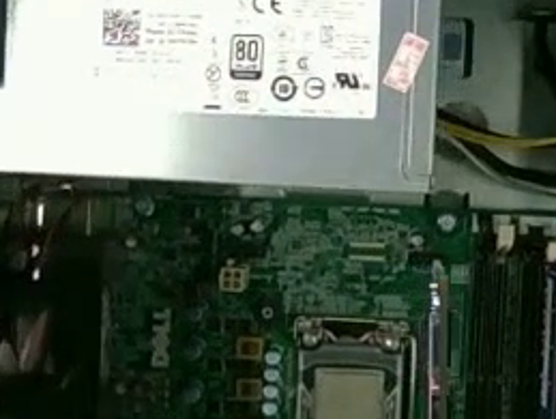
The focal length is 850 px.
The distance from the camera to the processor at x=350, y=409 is 14.5 in.
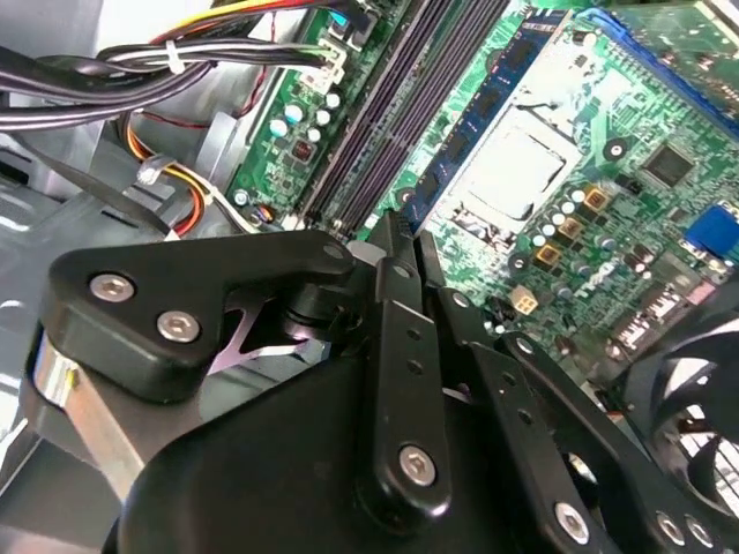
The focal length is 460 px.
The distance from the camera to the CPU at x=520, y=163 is 8.8 in.
